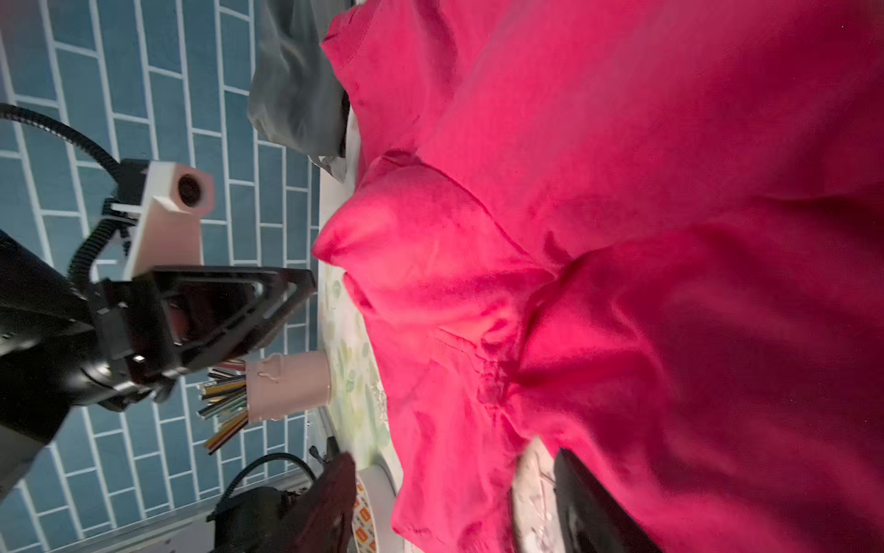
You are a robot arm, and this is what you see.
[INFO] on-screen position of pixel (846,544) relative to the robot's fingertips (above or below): below
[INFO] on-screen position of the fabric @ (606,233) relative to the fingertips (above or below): above
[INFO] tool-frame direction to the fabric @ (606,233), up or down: up
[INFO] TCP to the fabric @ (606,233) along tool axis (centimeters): 3.6
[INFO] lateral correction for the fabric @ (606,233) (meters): right by 0.053
